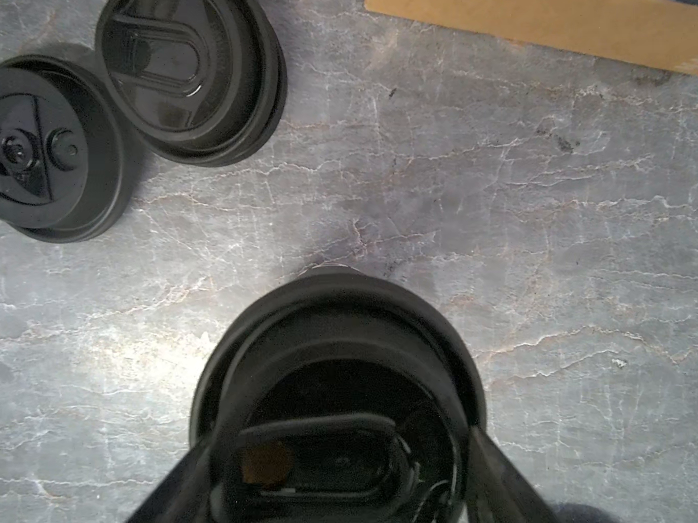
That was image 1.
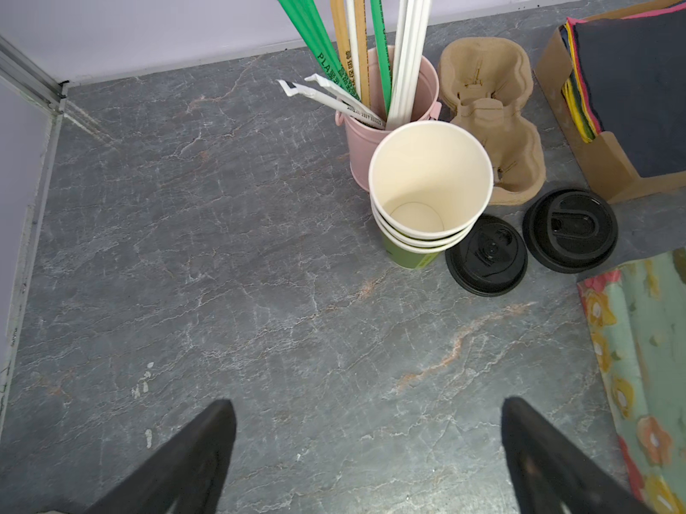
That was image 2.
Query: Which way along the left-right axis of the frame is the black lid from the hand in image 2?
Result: Right.
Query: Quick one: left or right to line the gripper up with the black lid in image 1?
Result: Left.
